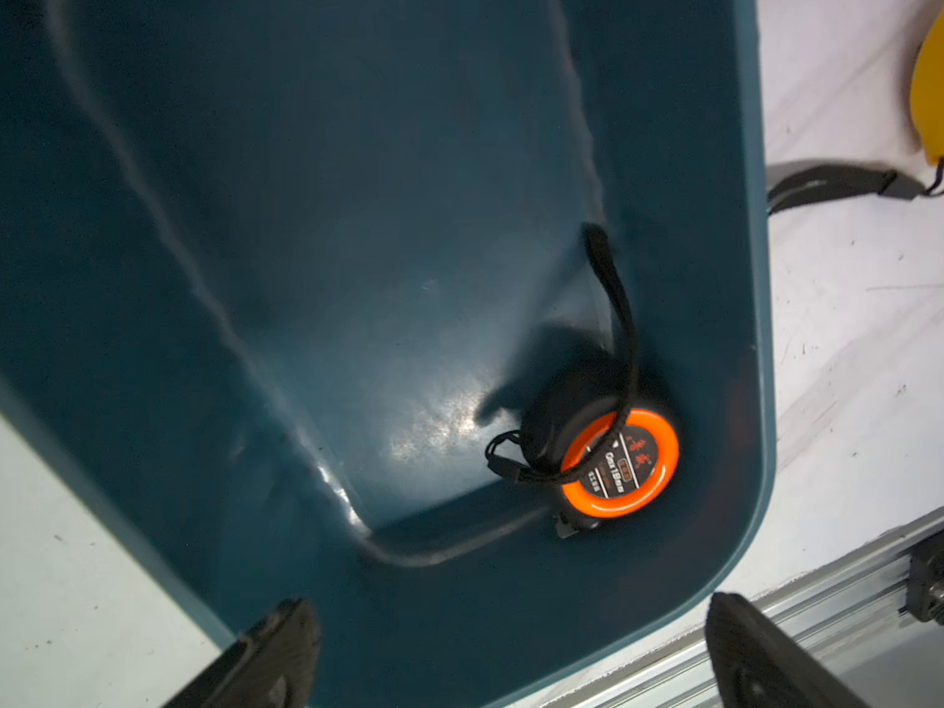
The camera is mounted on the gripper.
Q1. How far do I shift left or right to line up with the orange-and-black tape measure at (617, 462), in centimetres?
A1. right: 4.5

Q2. how much further forward from fingertips to the orange-and-black tape measure at (617, 462)
In centimetres, please. Digits only.
A2. 6.0

